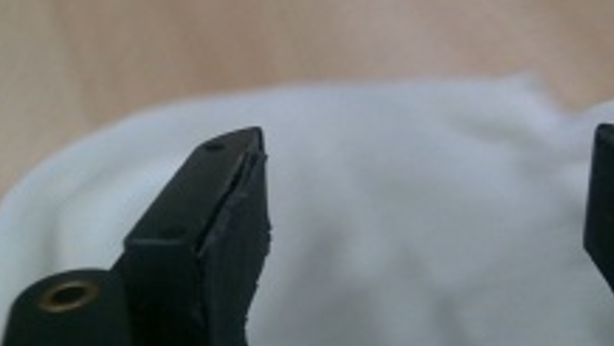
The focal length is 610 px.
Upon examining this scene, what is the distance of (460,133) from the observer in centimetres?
15.8

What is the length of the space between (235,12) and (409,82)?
5.3cm

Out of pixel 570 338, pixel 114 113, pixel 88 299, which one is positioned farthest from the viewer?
pixel 114 113

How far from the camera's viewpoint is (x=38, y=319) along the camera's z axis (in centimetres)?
6.5

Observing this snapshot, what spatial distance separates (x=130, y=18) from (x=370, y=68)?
0.067 meters

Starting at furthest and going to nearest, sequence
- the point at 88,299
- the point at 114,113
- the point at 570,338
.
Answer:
the point at 114,113 → the point at 570,338 → the point at 88,299

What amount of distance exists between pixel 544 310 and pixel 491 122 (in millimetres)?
50

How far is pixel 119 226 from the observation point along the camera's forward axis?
147 mm

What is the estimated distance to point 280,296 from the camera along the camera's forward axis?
141 mm

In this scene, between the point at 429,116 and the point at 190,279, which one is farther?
the point at 429,116

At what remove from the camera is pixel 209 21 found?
0.172 m

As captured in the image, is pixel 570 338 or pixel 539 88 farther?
pixel 539 88

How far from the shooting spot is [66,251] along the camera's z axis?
0.145 meters

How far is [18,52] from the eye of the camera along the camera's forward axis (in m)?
0.167

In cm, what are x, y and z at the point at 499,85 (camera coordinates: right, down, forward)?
(5.4, -2.4, 16.4)

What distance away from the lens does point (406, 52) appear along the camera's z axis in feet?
0.551

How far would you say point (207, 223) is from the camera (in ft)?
0.239

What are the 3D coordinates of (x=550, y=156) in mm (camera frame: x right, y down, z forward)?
(64, -4, 155)

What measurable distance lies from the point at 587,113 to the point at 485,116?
2.9 centimetres

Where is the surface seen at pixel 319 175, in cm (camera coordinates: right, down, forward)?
(0.4, 0.0, 15.3)

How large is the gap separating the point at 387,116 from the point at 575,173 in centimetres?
5.1

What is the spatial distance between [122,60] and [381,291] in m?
0.090
